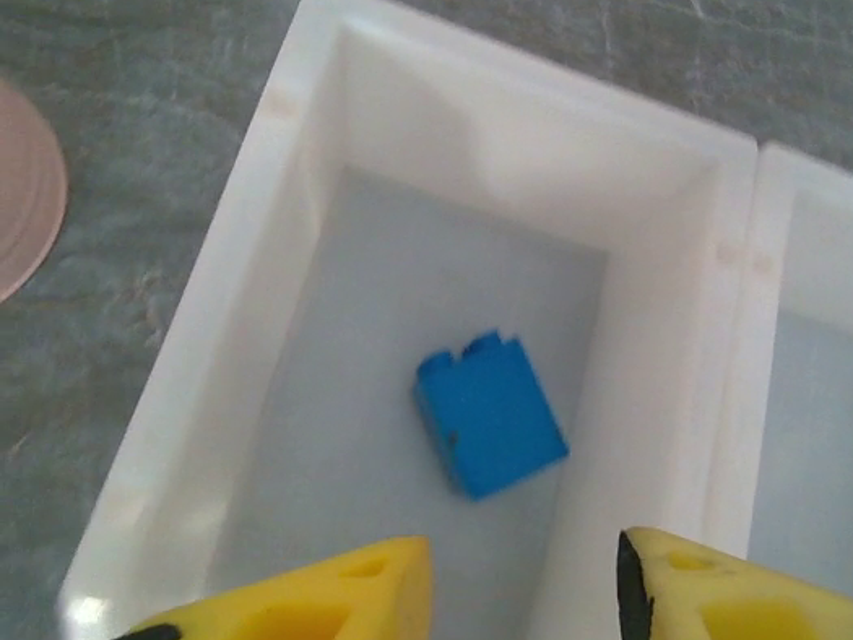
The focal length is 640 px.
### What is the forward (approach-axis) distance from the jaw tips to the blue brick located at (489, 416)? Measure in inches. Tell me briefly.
Approximately 3.3 inches.

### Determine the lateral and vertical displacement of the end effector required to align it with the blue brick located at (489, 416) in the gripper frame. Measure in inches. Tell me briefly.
Shift 0.3 inches left and 1.2 inches down.

